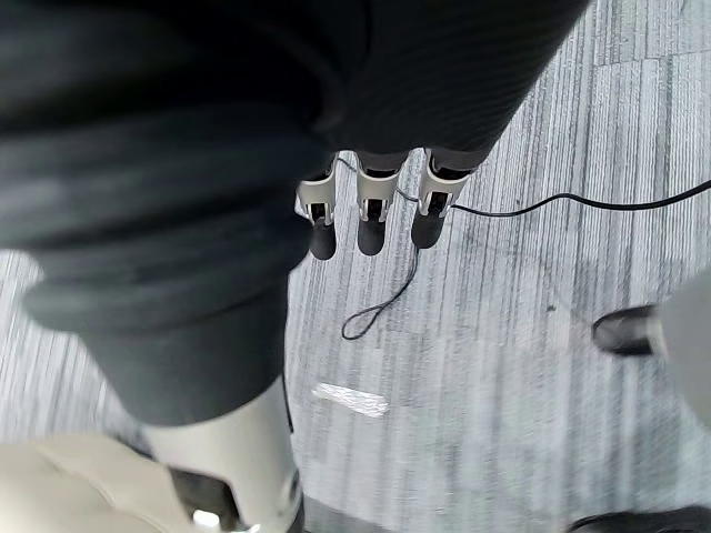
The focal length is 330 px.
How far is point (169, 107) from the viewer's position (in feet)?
0.138

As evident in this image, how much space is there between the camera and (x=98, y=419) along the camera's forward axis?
3.445 ft

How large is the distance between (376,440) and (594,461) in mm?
341

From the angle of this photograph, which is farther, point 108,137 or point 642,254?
point 642,254

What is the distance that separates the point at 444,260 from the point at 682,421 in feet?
1.297

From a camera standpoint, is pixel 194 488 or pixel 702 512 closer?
pixel 194 488

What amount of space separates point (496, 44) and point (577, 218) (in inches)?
23.17

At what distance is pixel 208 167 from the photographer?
0.156ft

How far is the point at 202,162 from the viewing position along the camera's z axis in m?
0.047

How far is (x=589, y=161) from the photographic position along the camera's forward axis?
21.17 inches

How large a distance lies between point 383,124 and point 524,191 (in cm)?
59.5

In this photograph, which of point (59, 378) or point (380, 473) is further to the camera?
point (59, 378)

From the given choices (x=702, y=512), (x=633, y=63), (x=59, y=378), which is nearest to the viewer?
(x=702, y=512)

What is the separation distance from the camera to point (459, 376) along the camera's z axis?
58.1 cm

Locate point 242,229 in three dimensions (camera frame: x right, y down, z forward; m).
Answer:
(-0.018, -0.008, 0.056)

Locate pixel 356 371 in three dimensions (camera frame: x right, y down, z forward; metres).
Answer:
(0.016, 0.182, 0.670)

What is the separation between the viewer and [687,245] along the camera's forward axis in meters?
0.468

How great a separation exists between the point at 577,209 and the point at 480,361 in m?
0.290

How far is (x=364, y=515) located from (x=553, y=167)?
70.0 cm

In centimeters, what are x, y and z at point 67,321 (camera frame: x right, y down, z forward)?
(-4.4, 0.6, 5.2)

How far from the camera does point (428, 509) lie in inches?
22.65

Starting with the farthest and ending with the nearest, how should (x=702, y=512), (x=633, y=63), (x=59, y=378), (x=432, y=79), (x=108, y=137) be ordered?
(x=59, y=378) → (x=633, y=63) → (x=702, y=512) → (x=432, y=79) → (x=108, y=137)

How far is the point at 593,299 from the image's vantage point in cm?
51.4
